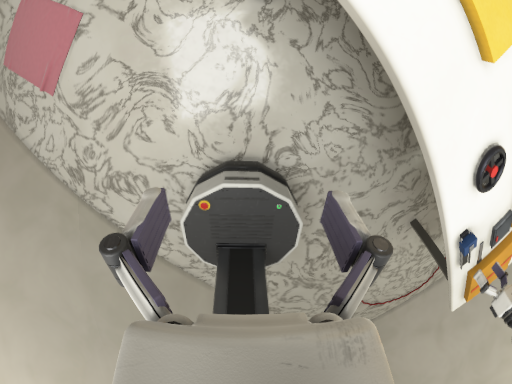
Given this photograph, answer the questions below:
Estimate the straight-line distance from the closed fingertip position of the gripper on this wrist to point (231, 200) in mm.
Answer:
774

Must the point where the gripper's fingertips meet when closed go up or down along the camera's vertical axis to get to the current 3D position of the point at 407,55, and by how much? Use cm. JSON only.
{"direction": "up", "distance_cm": 19.0}

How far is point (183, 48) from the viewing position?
30.75 inches

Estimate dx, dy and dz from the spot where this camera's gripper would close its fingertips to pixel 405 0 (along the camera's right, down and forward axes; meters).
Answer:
(0.199, -0.256, 0.035)

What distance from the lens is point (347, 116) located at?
3.193 feet

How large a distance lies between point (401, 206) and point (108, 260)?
5.248 feet

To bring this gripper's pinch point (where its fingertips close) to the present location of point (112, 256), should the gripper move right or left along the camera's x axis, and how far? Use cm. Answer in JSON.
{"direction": "left", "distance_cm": 5.5}

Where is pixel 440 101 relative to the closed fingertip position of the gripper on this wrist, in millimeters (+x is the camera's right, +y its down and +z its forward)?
(289, -147, 111)

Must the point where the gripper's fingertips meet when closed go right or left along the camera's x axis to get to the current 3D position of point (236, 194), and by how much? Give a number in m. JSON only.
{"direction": "left", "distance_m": 0.071}

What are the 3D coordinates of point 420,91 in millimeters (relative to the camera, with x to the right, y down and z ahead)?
(235, -144, 242)

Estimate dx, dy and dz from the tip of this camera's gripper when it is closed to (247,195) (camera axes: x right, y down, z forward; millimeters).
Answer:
(-28, 6, 757)

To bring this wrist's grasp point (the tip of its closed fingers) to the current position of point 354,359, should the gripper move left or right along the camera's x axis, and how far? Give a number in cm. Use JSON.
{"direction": "right", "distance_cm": 3.0}

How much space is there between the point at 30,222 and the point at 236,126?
1.238 meters

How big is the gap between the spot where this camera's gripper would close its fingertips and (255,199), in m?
0.768

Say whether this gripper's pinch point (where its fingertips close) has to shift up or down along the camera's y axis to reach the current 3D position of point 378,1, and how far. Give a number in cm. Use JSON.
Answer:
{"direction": "up", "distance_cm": 24.2}

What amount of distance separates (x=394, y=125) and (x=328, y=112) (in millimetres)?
389

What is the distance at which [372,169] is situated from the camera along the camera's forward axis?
3.730 feet

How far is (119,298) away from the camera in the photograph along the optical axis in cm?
101.8

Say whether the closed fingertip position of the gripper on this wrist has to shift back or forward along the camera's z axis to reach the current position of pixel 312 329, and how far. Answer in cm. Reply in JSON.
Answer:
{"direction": "back", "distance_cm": 8.6}

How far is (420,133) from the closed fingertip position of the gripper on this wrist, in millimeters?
334
